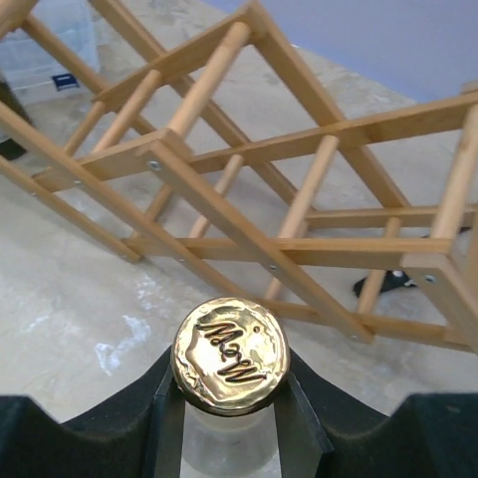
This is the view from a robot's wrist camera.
The estimated width of the gold cap is 27 millimetres.
The vector from the wooden post at x=477, y=123 to the gold cap at x=231, y=348 has a length of 213 millimetres.
The gold cap lies at roughly 99 millimetres from the camera.
